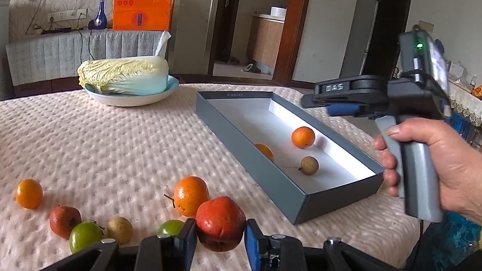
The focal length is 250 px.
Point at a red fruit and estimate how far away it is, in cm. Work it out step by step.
Location: (221, 221)
Edge pixels: (217, 197), (225, 251)
Size in the image = √((225 − 217)² + (251 − 197)²) = 55 px
Real size ≈ 3.2 cm
Depth = focal length × real size / size in the image = 250 × 3.2 / 55 = 14.5 cm
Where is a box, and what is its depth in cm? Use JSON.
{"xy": [142, 3], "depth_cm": 138.1}
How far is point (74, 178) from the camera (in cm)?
26.2
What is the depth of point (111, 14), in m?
1.59
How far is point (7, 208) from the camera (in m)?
0.20
